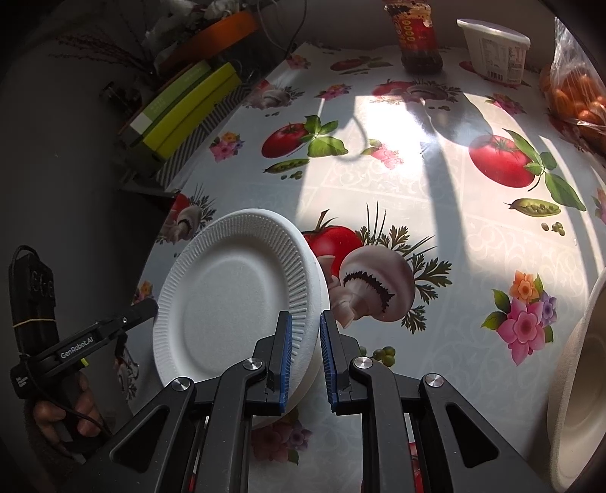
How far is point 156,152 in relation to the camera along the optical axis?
353mm

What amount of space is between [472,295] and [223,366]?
17.4cm

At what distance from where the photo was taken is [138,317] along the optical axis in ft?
0.552

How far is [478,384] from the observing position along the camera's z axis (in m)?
0.089

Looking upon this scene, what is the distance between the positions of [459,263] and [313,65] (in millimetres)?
462

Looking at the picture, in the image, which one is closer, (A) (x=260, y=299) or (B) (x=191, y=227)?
(A) (x=260, y=299)

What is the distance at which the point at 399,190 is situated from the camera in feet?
0.545

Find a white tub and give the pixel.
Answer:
(496, 49)

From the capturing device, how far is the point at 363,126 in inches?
8.52

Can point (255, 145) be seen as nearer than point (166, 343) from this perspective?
No

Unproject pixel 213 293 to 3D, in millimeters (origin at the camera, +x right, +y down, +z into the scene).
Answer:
(-75, 30, 185)

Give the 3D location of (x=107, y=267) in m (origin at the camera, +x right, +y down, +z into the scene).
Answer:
(-0.856, 0.040, 0.759)

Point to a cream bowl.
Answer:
(583,394)

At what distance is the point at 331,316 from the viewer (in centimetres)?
11.6

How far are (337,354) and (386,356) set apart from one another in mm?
57

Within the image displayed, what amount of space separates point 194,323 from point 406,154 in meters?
0.238

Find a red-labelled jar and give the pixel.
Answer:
(416,34)

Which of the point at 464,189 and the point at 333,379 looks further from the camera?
the point at 464,189

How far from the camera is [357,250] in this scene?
16.1 cm

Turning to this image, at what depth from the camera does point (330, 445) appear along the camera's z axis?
0.110 metres
